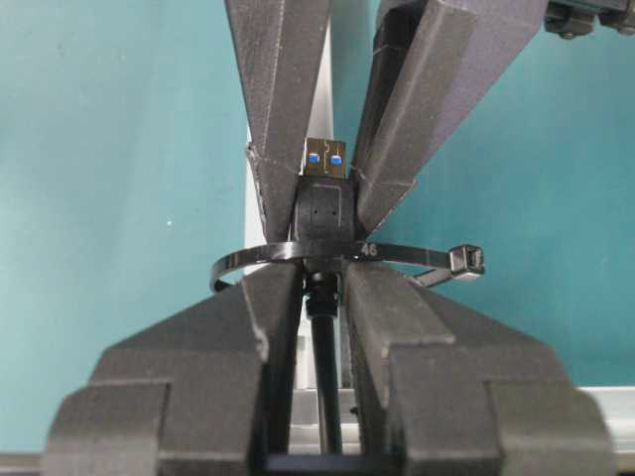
<question>Please tell me the depth of the spot at pixel (x=511, y=292) as seen from the camera.</question>
<answer>23.6 cm</answer>
<question>Please tell me the depth of the spot at pixel (x=587, y=412) as seen from the camera.</question>
<answer>7.1 cm</answer>
<question>Please tell me the depth of the spot at pixel (x=548, y=396) as seen from the camera.</question>
<answer>7.3 cm</answer>
<question>Please tell me the depth of the spot at pixel (x=317, y=291) as seen from the camera.</question>
<answer>16.1 cm</answer>
